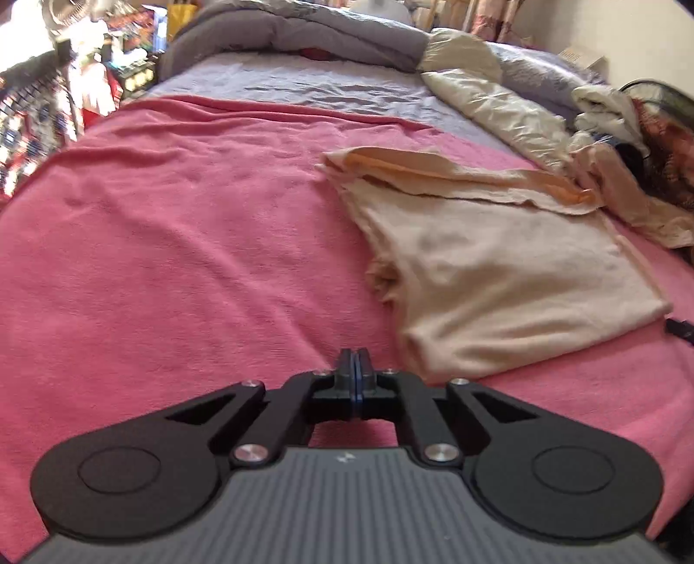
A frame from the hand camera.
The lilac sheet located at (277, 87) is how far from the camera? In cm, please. 49.5
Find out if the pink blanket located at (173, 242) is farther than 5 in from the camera yes
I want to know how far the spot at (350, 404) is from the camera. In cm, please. 9.8
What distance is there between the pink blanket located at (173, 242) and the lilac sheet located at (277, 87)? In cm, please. 44.9
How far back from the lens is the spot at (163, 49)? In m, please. 1.258
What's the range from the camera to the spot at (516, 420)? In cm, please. 7.2
